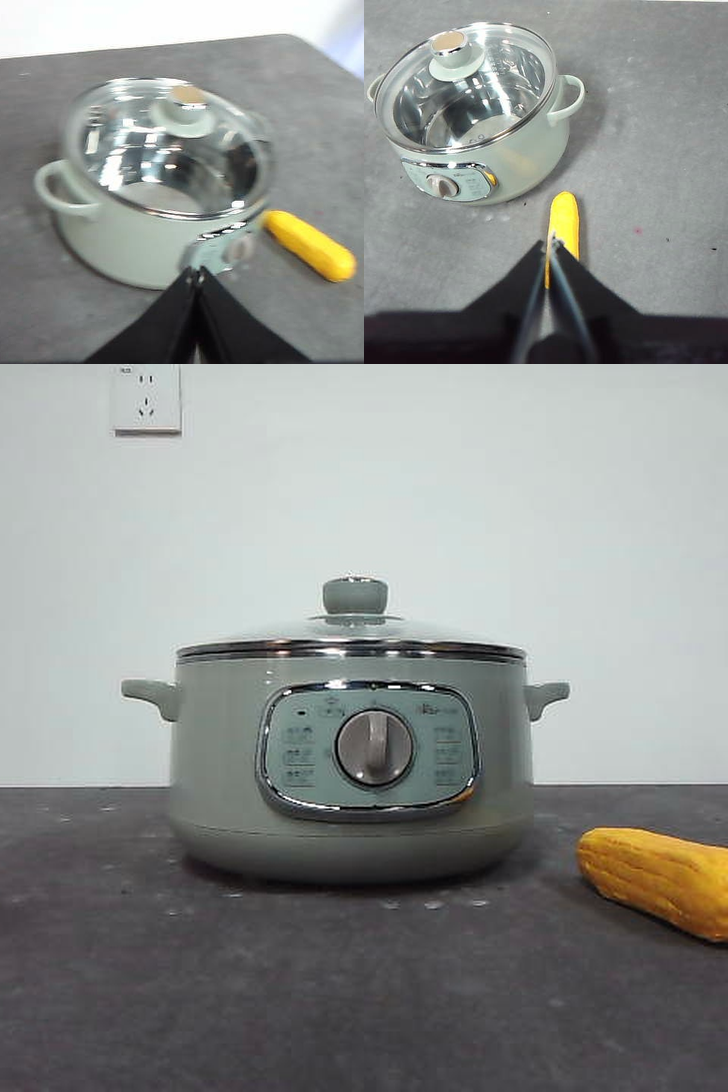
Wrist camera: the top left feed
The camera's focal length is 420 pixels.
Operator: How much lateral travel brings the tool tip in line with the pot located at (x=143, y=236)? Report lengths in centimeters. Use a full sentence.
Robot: With respect to the gripper tips, the lateral displacement of the pot located at (x=143, y=236) is 5.0 cm to the left.
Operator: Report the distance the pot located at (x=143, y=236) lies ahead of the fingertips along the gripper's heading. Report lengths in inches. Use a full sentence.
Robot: The gripper's remaining advance to be level with the pot located at (x=143, y=236) is 9.9 in.
